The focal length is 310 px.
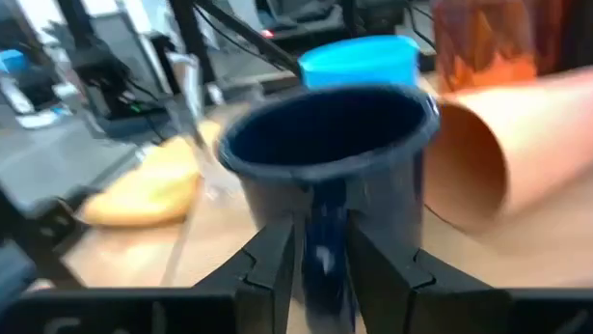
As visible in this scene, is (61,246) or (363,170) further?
(61,246)

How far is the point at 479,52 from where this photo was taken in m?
0.219

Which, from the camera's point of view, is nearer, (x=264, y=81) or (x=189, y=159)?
(x=189, y=159)

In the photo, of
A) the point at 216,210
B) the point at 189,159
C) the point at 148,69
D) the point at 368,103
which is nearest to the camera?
the point at 368,103

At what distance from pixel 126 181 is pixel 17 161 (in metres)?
3.845

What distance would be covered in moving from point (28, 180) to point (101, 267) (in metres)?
3.307

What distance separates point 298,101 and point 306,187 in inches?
3.08

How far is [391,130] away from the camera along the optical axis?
0.160 metres

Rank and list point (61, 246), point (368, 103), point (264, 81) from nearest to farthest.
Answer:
point (368, 103)
point (61, 246)
point (264, 81)

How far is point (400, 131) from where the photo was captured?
154 mm

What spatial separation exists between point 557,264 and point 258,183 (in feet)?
0.522

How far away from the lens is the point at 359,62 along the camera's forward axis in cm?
27.3

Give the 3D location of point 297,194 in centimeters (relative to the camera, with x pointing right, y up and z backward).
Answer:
(0.0, -0.9, -10.7)

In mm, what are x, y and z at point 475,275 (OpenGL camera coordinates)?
(93, -56, -161)

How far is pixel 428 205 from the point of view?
0.682 ft

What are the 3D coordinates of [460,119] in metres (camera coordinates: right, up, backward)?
(0.099, 0.029, -0.189)

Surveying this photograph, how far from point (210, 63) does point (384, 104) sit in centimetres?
56.5

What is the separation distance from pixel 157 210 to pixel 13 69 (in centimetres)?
473.9

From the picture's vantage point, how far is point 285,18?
44.35 inches

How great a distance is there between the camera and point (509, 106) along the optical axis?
15.9 cm

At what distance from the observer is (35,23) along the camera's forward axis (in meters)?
3.560

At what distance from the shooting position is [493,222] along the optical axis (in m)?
0.185

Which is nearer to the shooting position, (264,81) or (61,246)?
(61,246)
